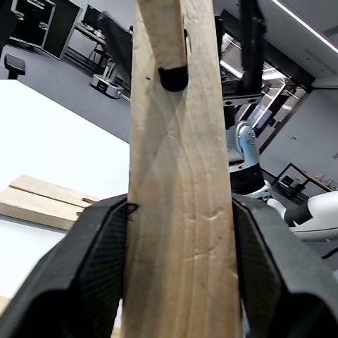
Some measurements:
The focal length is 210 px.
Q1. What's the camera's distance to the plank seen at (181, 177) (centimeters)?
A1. 8.5 centimeters, roughly.

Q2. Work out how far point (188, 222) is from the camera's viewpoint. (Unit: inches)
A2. It's roughly 3.2 inches from the lens.

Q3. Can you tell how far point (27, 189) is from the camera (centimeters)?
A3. Point (27, 189) sits about 31.0 centimeters away.

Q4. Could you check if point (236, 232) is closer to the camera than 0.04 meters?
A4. No

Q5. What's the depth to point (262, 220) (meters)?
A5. Somewhere near 0.063 meters.

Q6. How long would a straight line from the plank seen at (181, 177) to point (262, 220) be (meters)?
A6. Somewhere around 0.035 meters.

